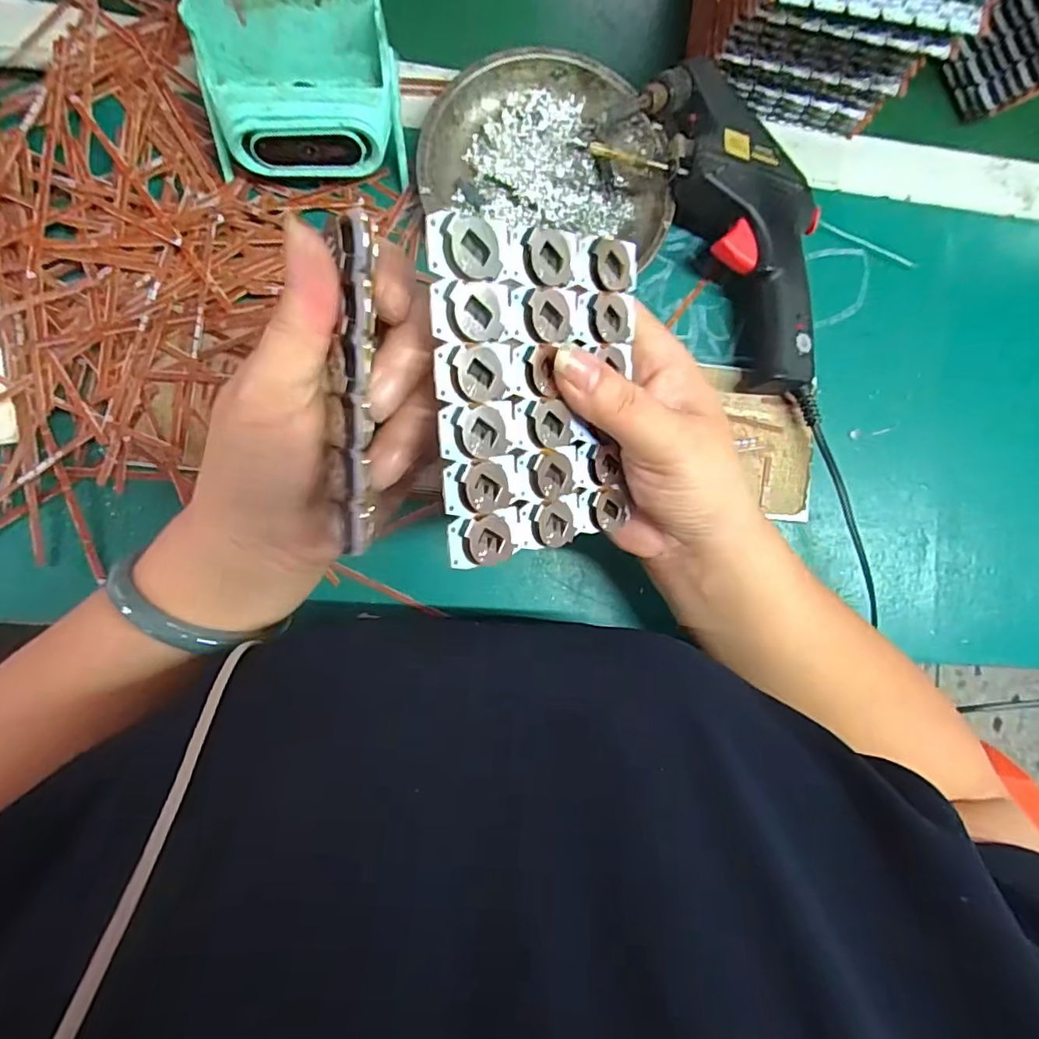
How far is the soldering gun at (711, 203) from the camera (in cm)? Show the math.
Edge pixels: (664, 70), (810, 391)
True size ≈ 20.7 cm
Size in pixels = √((810 − 664)² + (391 − 70)²) = 353 px
Focal length ≈ 560 px
Distance from the camera = focal length × true size / size in pixels = 560 × 20.7 / 353 = 32.8 cm
